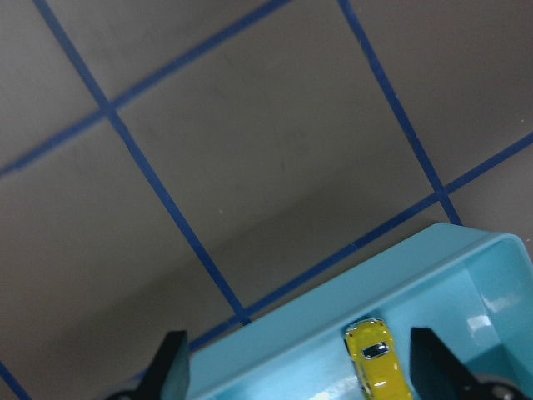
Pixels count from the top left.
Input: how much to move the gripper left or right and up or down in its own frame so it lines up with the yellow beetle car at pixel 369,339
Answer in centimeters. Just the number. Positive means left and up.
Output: (-8.6, -10.2)
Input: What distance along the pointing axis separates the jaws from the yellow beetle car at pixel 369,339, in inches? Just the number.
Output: 8.2
